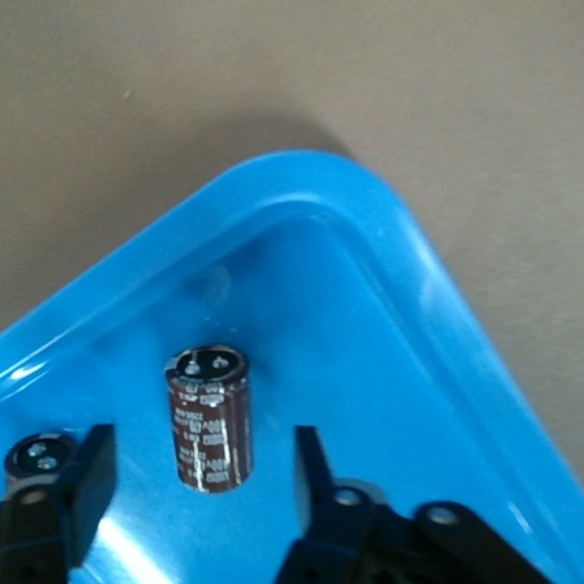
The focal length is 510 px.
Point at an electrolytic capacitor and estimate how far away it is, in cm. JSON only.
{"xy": [209, 419], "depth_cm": 15.0}
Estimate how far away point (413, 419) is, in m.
0.186
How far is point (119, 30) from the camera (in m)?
0.160
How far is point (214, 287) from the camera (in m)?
0.180
